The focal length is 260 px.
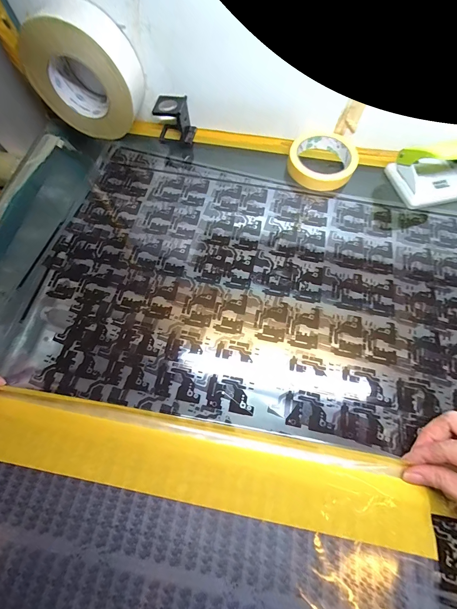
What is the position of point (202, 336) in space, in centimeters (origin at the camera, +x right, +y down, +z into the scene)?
(-3.0, 3.7, 29.8)

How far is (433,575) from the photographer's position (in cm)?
22.6

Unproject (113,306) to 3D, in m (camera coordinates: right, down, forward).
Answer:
(-0.141, 0.003, 0.310)

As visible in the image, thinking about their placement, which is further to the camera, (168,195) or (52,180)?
(52,180)

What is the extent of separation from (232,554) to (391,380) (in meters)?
0.228

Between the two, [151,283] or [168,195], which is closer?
[151,283]

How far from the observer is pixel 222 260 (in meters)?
0.336

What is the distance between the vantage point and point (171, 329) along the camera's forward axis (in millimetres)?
302

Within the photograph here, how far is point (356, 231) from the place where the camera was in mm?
356

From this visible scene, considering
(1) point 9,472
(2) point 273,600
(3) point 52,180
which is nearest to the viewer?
(2) point 273,600

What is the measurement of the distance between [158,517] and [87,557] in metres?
0.067

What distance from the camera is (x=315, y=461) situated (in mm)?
251

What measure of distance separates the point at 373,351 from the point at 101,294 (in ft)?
1.081

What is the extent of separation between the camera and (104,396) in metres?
0.273

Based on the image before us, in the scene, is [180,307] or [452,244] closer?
[180,307]

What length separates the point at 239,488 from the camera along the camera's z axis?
0.797 feet

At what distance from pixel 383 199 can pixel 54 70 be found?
515 millimetres

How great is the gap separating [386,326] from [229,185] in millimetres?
283

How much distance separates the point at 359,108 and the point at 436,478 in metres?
0.445

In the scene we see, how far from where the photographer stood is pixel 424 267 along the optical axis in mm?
339

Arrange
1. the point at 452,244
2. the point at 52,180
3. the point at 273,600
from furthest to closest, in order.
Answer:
the point at 52,180 → the point at 452,244 → the point at 273,600

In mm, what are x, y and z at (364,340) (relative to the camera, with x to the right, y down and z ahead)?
(155, 41, 301)

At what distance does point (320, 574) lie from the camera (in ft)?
0.734
